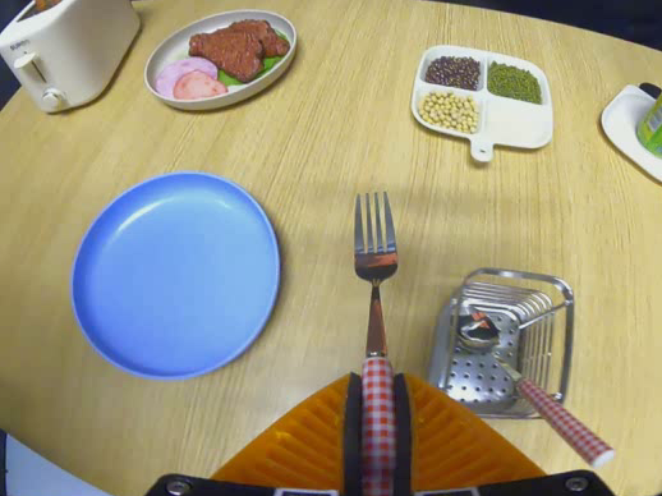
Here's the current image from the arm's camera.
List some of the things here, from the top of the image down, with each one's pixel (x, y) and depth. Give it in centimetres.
- plate of food: [220, 60]; 44.3 cm
- plate of food: [486, 99]; 40.9 cm
- white divided tray: [509, 123]; 39.7 cm
- blue plate: [175, 278]; 32.4 cm
- metal wire basket: [531, 313]; 30.6 cm

